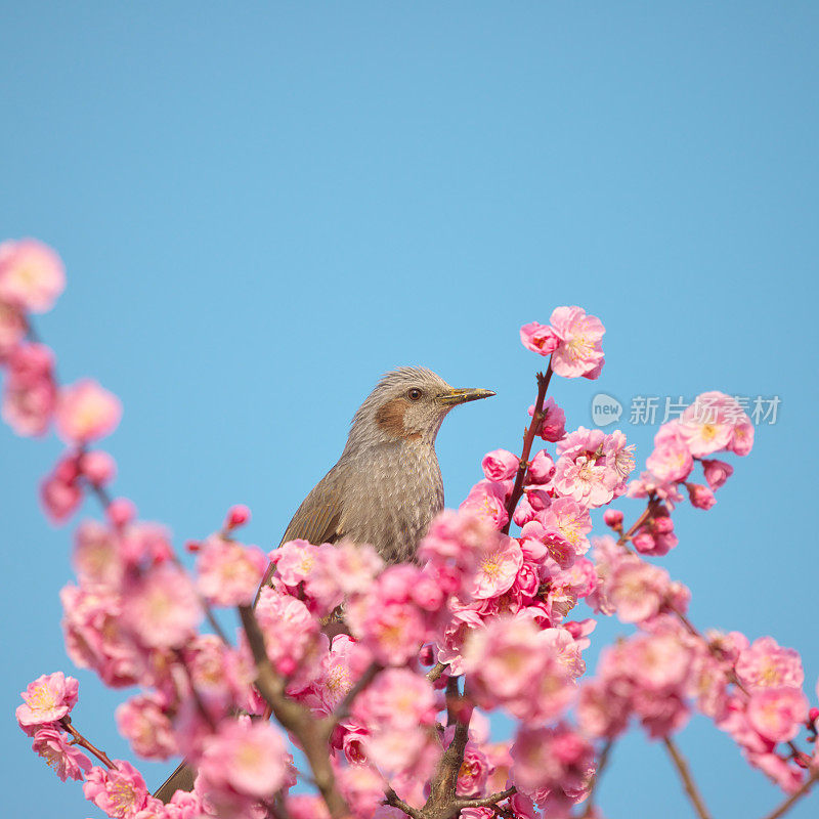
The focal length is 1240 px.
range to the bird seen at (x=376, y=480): 666mm
